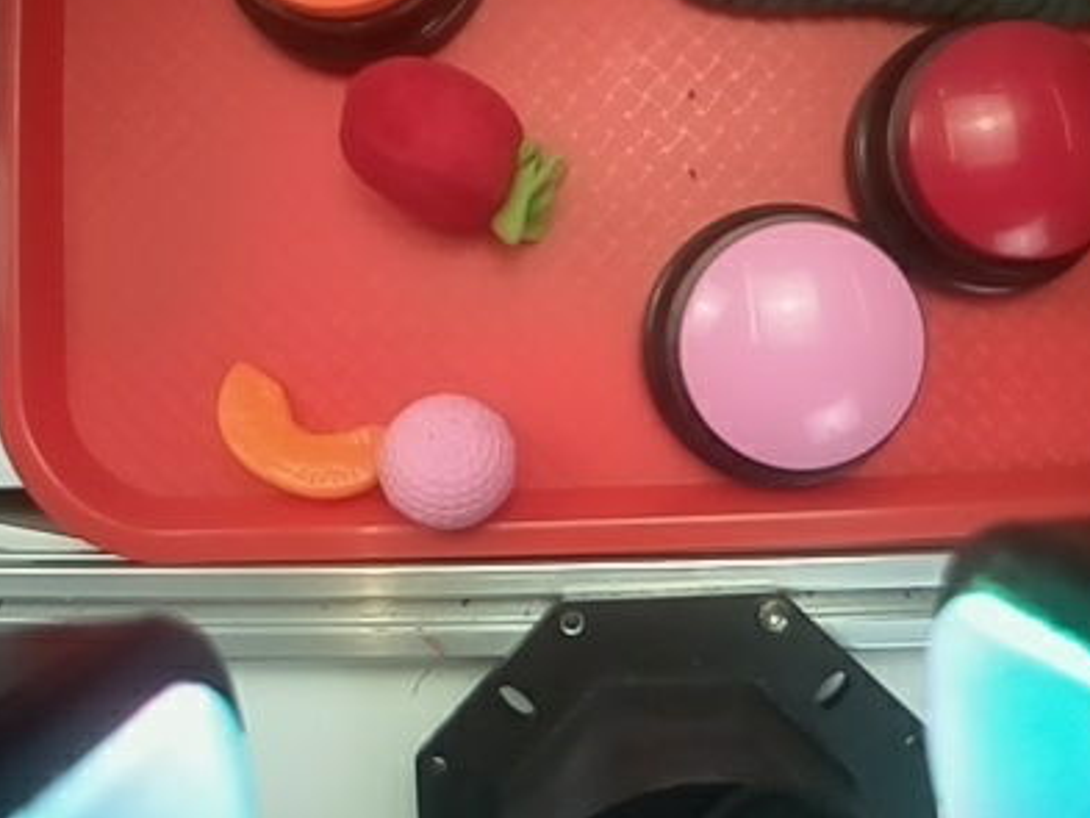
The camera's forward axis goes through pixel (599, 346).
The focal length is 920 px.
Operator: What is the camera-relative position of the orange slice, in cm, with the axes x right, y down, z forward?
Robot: (-9.8, 2.9, 28.4)
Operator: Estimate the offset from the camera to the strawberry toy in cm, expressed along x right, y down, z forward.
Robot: (-4.6, -5.6, 25.0)
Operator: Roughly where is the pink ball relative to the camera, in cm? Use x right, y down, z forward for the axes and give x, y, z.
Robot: (-4.4, 3.4, 26.8)
